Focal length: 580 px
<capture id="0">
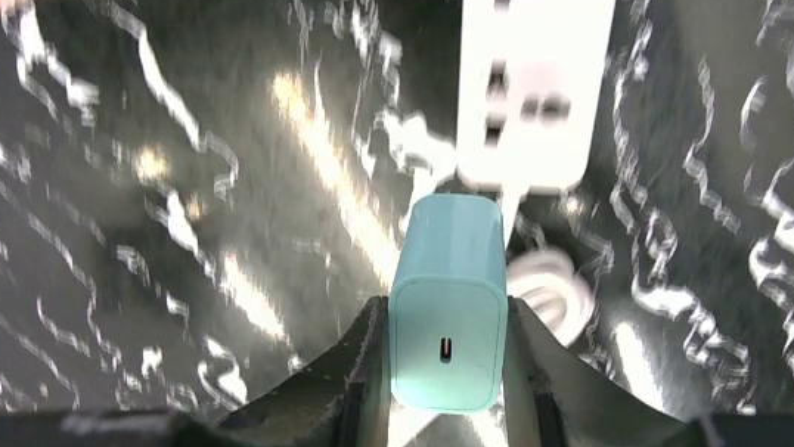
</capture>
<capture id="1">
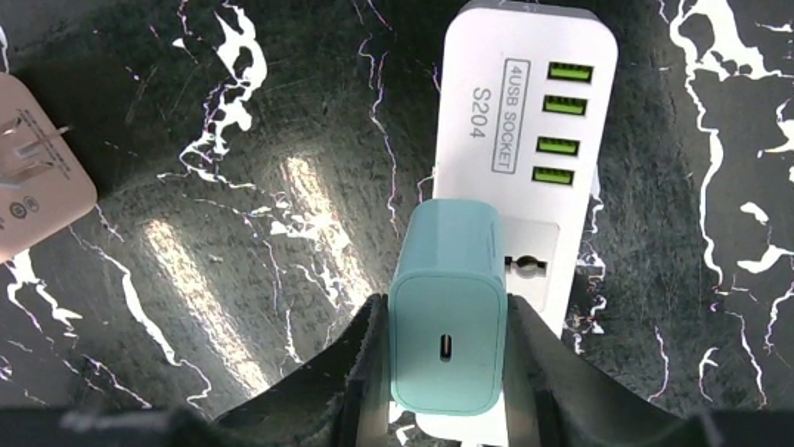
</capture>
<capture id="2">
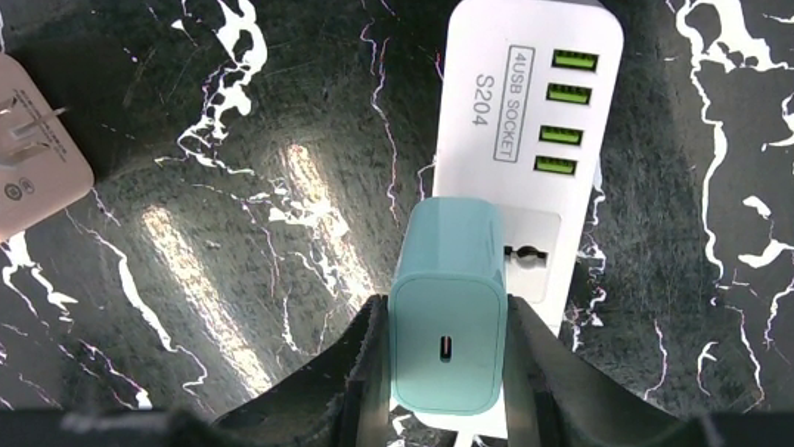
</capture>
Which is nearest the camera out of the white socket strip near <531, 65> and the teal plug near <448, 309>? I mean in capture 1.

the teal plug

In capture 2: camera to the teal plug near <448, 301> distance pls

around 5.1 in

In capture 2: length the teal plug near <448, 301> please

around 2.3 in

